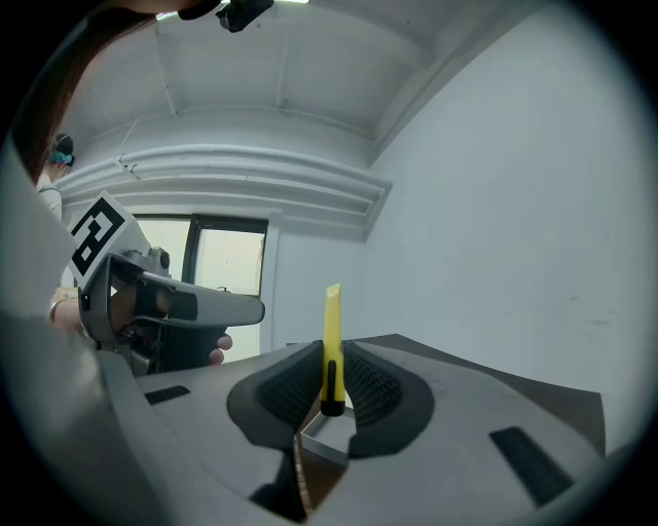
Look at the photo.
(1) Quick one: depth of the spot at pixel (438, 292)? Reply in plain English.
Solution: 33.9 in or so.
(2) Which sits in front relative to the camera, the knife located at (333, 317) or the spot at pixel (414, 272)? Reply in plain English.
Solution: The knife located at (333, 317), by the look of it.
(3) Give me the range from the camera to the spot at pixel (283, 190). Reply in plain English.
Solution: It's roughly 63.2 in from the lens.
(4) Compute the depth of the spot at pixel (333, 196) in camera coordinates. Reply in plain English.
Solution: 67.7 in or so.
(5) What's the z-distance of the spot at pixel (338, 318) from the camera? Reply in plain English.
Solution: It's about 4.8 in away.
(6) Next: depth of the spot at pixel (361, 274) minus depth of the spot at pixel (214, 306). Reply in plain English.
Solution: Around 66.6 in deeper.
